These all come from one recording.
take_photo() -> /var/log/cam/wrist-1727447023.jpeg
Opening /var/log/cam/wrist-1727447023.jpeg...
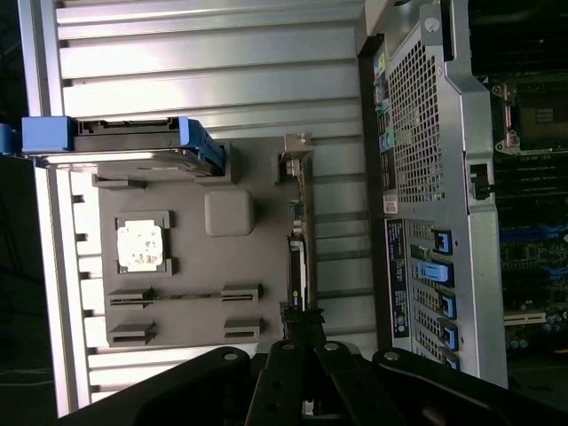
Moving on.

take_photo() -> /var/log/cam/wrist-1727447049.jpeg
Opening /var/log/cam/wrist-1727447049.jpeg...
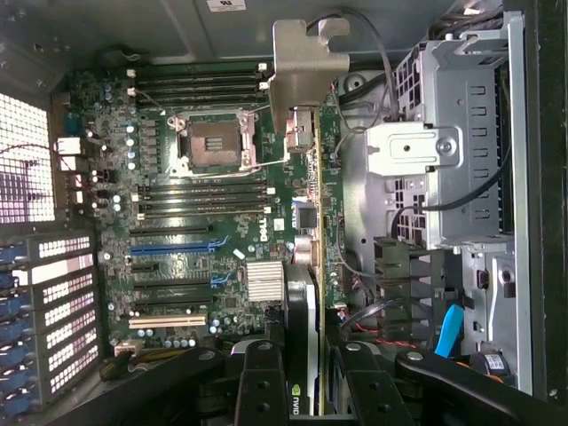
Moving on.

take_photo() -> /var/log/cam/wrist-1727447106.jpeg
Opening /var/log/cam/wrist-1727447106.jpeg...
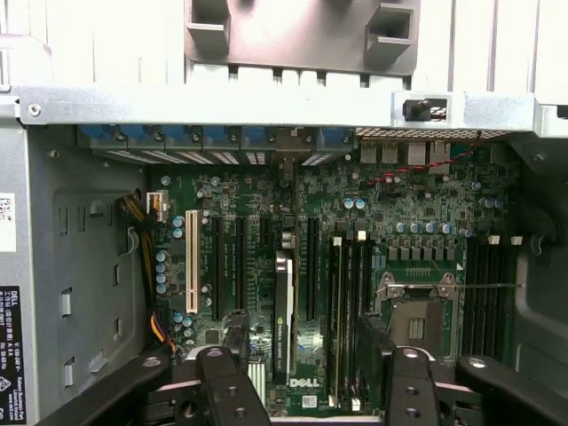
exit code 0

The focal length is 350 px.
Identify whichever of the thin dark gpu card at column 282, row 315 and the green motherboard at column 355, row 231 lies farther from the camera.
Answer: green motherboard
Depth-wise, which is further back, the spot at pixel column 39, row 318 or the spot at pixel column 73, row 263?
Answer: spot at pixel column 73, row 263
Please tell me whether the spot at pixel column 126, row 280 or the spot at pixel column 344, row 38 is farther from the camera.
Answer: spot at pixel column 344, row 38
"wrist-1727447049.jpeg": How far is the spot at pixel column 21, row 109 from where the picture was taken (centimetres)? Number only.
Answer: 32.1
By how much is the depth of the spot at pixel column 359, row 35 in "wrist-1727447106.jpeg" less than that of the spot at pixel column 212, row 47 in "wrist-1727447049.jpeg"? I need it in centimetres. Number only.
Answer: 4.9
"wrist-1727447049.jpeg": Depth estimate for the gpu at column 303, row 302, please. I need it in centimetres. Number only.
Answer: 13.1
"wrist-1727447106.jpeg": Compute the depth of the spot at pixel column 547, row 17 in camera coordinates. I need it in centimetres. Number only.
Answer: 32.2
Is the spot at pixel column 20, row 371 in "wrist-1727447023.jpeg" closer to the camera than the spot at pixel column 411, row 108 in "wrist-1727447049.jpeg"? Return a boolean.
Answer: false
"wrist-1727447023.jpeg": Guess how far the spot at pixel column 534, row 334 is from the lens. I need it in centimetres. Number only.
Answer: 34.4
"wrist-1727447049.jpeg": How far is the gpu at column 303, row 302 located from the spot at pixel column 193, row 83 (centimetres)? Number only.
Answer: 33.5
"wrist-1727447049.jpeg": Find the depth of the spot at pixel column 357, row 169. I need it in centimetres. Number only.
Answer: 41.2
